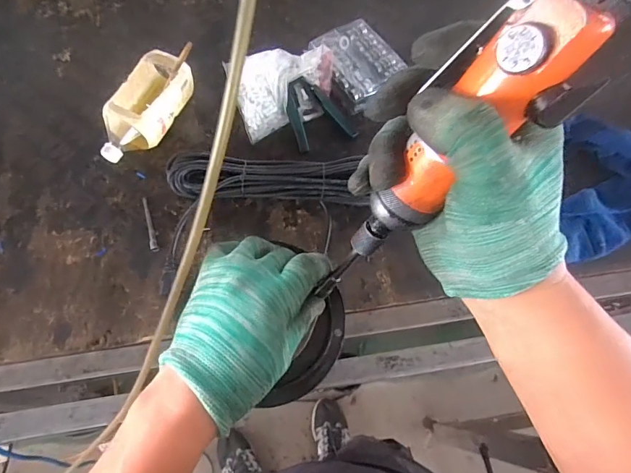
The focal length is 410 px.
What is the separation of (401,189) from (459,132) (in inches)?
2.34

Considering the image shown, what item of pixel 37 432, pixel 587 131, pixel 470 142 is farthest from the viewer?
pixel 587 131

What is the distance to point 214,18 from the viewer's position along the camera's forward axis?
842 millimetres

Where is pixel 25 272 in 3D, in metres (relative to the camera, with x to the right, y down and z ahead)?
(-0.455, 0.056, 0.607)

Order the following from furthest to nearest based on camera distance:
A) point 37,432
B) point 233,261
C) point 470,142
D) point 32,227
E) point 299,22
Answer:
point 299,22
point 32,227
point 37,432
point 233,261
point 470,142

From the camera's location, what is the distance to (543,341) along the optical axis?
0.241m

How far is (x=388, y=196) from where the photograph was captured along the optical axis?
0.817 ft

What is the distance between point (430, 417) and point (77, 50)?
1374 millimetres

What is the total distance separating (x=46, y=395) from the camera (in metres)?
0.989

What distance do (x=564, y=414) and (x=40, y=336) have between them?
2.073 ft

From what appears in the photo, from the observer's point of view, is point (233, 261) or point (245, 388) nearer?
point (245, 388)

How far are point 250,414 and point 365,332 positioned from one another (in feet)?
2.722

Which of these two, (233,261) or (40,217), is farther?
(40,217)

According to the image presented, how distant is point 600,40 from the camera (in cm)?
17.8

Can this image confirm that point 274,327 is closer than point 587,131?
Yes

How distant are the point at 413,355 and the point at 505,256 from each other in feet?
1.492

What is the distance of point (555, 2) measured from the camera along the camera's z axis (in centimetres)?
17.2

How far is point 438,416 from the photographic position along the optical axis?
52.45 inches

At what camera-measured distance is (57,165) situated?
2.216 ft

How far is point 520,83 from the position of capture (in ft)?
0.611

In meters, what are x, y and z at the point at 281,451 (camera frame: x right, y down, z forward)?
(-0.111, 0.675, 1.288)

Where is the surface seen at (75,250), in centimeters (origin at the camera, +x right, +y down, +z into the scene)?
(-38.4, 2.3, 62.7)

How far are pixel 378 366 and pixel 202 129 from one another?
50.6 cm
